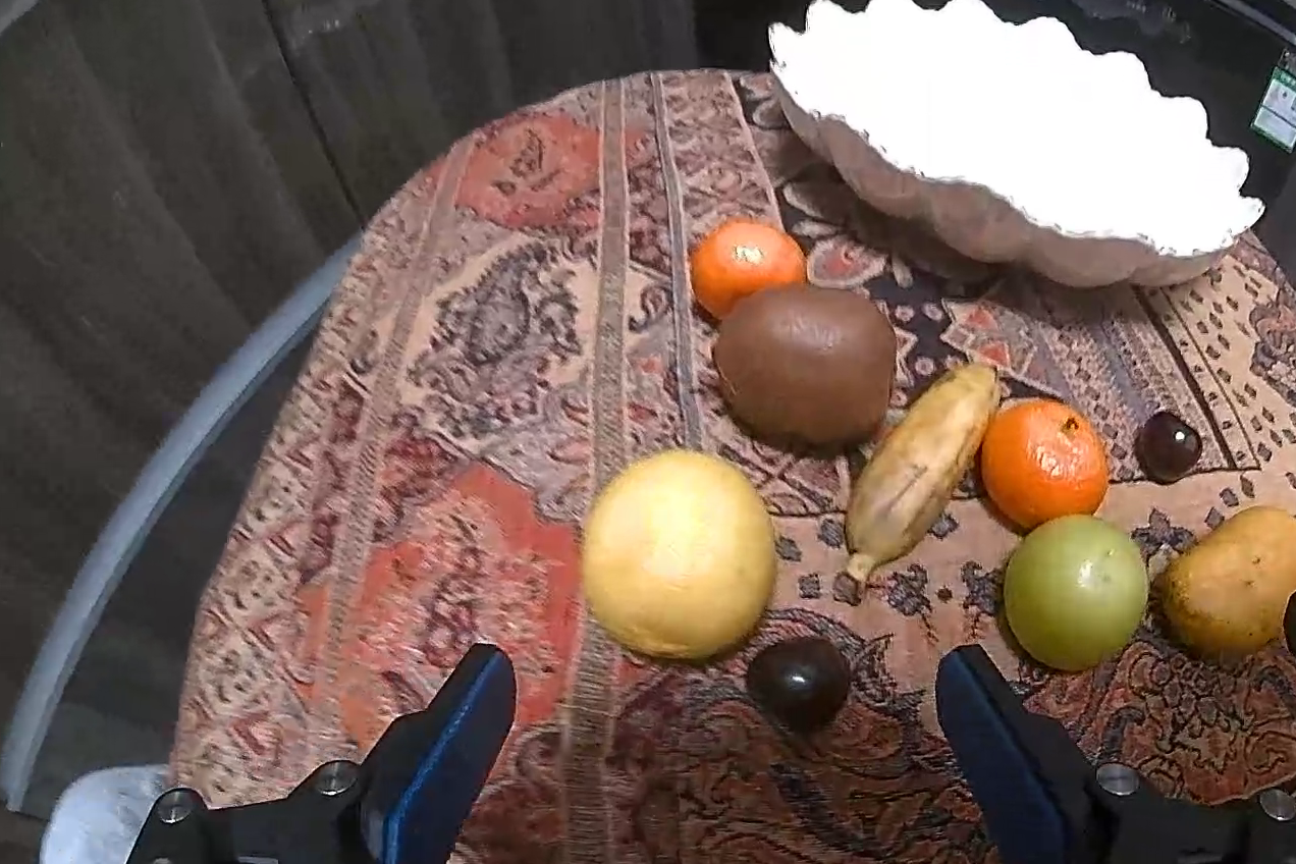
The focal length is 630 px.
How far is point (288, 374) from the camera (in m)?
0.390
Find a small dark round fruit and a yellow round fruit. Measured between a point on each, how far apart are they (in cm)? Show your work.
Small dark round fruit: pixel (797, 682), depth: about 16.7 cm
Yellow round fruit: pixel (679, 557), depth: about 15.8 cm
Difference in the image plane: about 4.8 cm
Depth difference = 16.7 - 15.8 = 0.9 cm
Straight-line distance = sqrt(difference in the image plane^2 + depth difference^2) = sqrt(4.8^2 + 0.9^2) = 4.9 cm
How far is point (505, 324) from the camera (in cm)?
26.3
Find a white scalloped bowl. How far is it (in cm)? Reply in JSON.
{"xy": [1029, 148], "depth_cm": 32.1}
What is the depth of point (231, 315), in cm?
32.8
